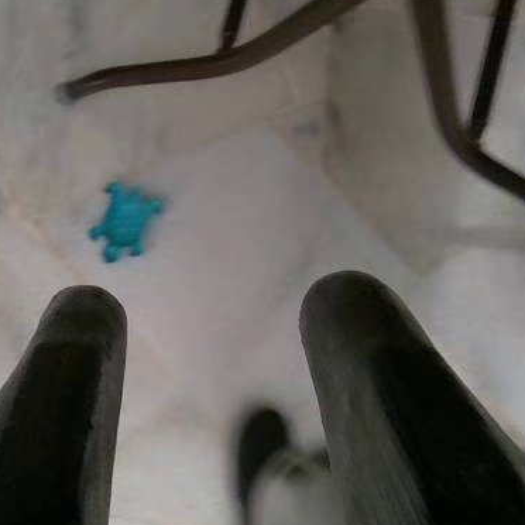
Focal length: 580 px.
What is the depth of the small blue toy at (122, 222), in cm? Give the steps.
Physical size ≈ 9.0 cm
Opposite edges: (104, 260), (138, 190)
Size in the image = √((138 − 104)² + (260 − 190)²) = 78 px
Distance = focal length × physical size ÷ size in the image = 580 × 9.0 ÷ 78 = 66.9 cm
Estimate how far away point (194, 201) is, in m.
0.679
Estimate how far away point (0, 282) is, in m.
0.677
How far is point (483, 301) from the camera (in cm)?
65.2
